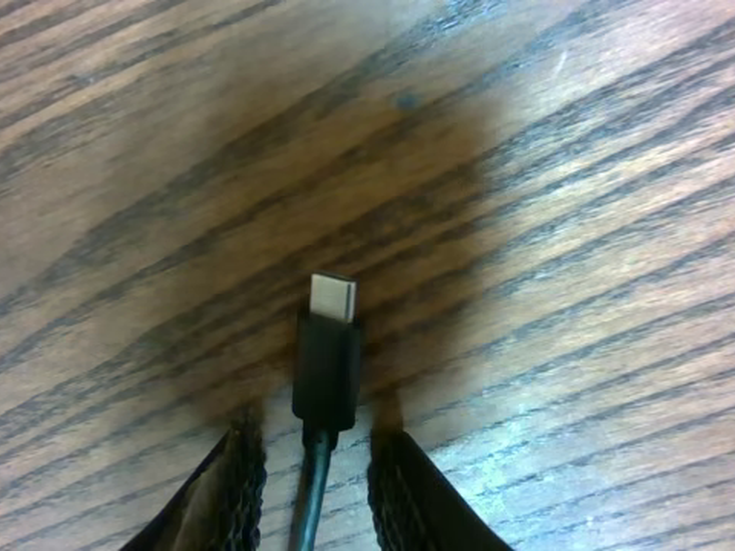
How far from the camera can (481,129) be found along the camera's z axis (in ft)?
0.26

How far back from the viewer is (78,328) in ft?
0.29

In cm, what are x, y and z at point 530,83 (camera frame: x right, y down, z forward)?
(2.5, -2.9, 7.8)

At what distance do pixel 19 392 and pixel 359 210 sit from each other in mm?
77

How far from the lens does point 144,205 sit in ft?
0.27

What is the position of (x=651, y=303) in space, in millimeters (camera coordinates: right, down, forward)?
(48, 5, 88)

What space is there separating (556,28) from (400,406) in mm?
68

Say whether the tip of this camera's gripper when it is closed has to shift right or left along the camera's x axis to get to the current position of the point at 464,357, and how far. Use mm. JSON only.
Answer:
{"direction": "right", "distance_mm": 25}

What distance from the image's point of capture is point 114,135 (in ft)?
0.26

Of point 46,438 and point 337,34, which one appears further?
point 46,438

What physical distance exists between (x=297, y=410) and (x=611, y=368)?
0.187 feet

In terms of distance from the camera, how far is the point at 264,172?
0.08 m

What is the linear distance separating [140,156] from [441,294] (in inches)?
2.22

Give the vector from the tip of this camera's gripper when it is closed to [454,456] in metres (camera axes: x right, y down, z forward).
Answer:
(0.024, 0.001, 0.003)

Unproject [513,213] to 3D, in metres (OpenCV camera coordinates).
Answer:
(0.024, -0.010, 0.084)

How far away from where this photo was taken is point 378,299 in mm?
88

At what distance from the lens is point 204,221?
0.275ft

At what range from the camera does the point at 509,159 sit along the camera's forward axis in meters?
0.08

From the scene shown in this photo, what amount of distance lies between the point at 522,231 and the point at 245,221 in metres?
0.05

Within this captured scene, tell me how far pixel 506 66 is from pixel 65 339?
0.09 m

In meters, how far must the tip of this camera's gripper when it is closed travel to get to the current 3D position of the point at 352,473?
0.007

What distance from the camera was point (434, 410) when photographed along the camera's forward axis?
9.4 cm
